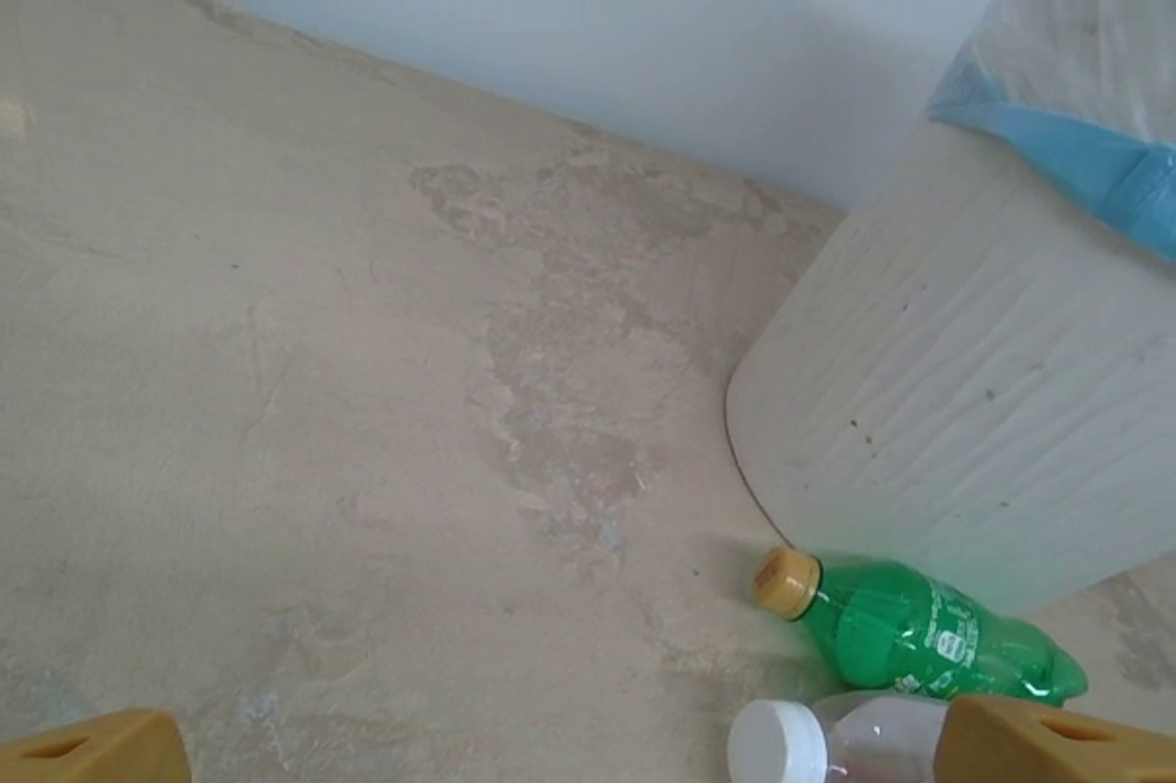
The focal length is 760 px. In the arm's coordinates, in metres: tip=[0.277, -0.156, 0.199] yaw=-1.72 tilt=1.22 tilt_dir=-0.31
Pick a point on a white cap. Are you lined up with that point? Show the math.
White cap: at (777, 745)
Where the gripper would land if lowered straight down: below the picture
Gap right in the picture: about 0.148 m
Gap up in the picture: about 0.069 m
Picture right, in the arm's axes = (cos(yaw), sin(yaw)) = (cos(-1.72), sin(-1.72)) = (-0.149, -0.989)
Picture up, in the arm's axes = (-sin(yaw), cos(yaw)) = (0.989, -0.149)
Move = gap right * picture right + gap up * picture up = 0.148 * (-0.149, -0.989) + 0.069 * (0.989, -0.149) = (0.046, -0.157) m
Target = tip + move = (0.277, -0.156) + (0.046, -0.157) = (0.323, -0.313) m
Length of the move = sqrt(0.046^2 + (-0.157)^2) = 0.164 m
Lined up (within 0.02 m)? 0.164 >= 0.02, so no
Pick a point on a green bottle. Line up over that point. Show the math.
Green bottle: at (890, 628)
Where the gripper would land if lowered straight down: below the picture
Gap right in the picture: about 0.219 m
Gap up in the picture: about 0.130 m
Picture right, in the arm's axes = (cos(yaw), sin(yaw)) = (cos(-1.72), sin(-1.72)) = (-0.149, -0.989)
Picture up, in the arm's axes = (-sin(yaw), cos(yaw)) = (0.989, -0.149)
Move = gap right * picture right + gap up * picture up = 0.219 * (-0.149, -0.989) + 0.130 * (0.989, -0.149) = (0.096, -0.236) m
Target = tip + move = (0.277, -0.156) + (0.096, -0.236) = (0.373, -0.392) m
Length of the move = sqrt(0.096^2 + (-0.236)^2) = 0.255 m
Lined up before the move (within 0.02 m)? 0.255 >= 0.02, so no
